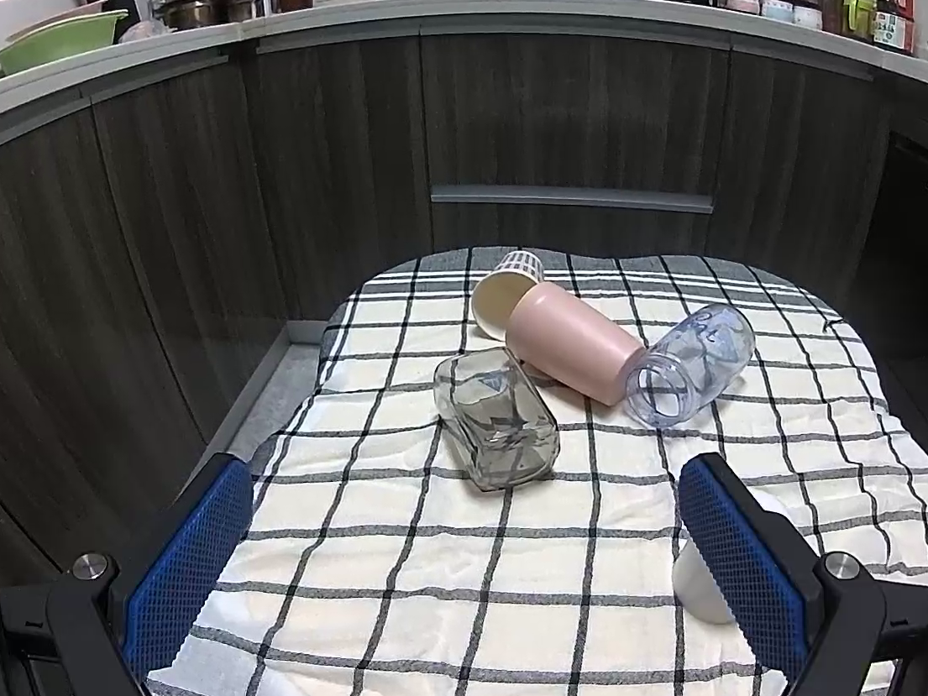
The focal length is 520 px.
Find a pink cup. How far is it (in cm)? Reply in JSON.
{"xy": [571, 342], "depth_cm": 41.6}
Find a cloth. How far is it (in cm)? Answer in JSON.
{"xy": [412, 649], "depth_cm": 24.9}
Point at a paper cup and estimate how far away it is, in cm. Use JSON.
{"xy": [520, 269], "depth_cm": 48.4}
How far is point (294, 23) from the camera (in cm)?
84.6
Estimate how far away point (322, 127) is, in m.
0.99
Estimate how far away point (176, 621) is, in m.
0.07
